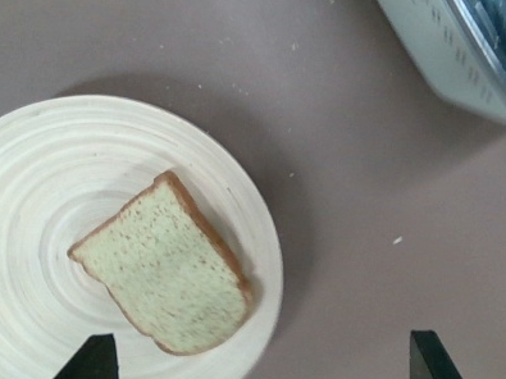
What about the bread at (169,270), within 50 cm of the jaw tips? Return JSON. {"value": true}
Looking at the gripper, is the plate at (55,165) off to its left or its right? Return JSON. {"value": "left"}
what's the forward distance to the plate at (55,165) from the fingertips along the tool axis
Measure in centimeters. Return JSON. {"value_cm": 24.3}
